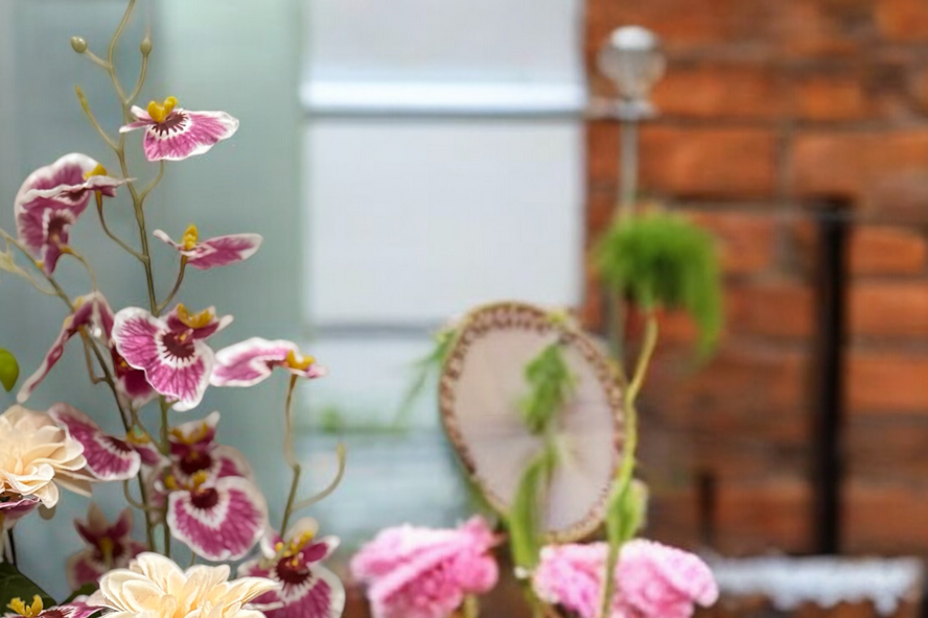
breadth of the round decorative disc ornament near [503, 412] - 0.07 meters.
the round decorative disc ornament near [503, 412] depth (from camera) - 1.32 meters.
